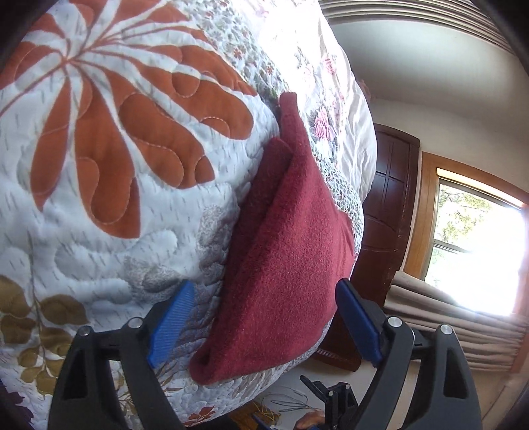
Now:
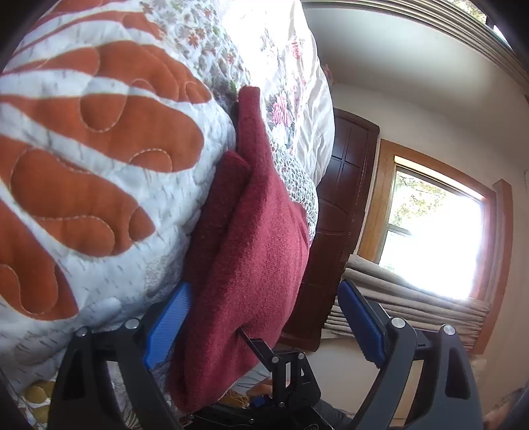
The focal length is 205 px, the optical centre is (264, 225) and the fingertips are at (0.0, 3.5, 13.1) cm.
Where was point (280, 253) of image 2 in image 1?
[322, 236]
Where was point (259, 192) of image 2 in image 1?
[300, 168]
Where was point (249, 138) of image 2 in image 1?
[290, 129]
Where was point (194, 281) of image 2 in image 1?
[241, 247]
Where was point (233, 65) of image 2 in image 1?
[273, 76]
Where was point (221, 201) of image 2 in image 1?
[267, 174]
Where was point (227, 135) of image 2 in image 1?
[271, 125]
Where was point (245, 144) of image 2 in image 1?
[287, 134]
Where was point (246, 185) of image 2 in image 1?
[289, 164]
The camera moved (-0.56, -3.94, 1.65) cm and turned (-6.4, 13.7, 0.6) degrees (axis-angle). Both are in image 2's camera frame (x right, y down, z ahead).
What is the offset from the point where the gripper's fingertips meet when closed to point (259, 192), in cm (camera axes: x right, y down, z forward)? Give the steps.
In image 1: (300, 168)
Lens distortion: small
Without the rotation = (300, 168) rotated by (6.4, -13.7, -0.6) degrees = (250, 143)
Shift in y = 143 − 192 = -49 px
Pixels from centre = 143 − 225 = -82 px
Depth = (focal length × move down − pixels from centre × move ahead) ÷ shift = (205 × (-3.94) − (-82) × 1.65) ÷ (-49) = (-807.7 − (-135.3)) ÷ (-49) = -672.4 ÷ (-49) = 13.7 cm
Right of the camera = (x − centre x) × depth ÷ focal length = (259 − 264) × 13.7 ÷ 205 = -0.3 cm
Down from the camera = (y − centre y) × depth ÷ focal length = (192 − 225) × 13.7 ÷ 205 = -2.2 cm
Offset = (right, down, depth) − fingertips = (-0.3, -2.2, 13.7) − (0.0, 3.5, 13.1) = (-0.3, -5.7, 0.6) cm
Would the fingertips close on that exact spot? no
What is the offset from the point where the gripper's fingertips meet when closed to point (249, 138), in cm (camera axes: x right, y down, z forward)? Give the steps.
In image 1: (290, 129)
Lens distortion: too large to triangulate
Depth ≈ 13.9 cm
Right of the camera ≈ -1.1 cm
Down from the camera ≈ -6.4 cm
Offset = (right, down, depth) − fingertips = (-1.1, -6.4, 13.9) − (0.0, 3.5, 13.1) = (-1.1, -9.9, 0.8) cm
Would the fingertips close on that exact spot? no
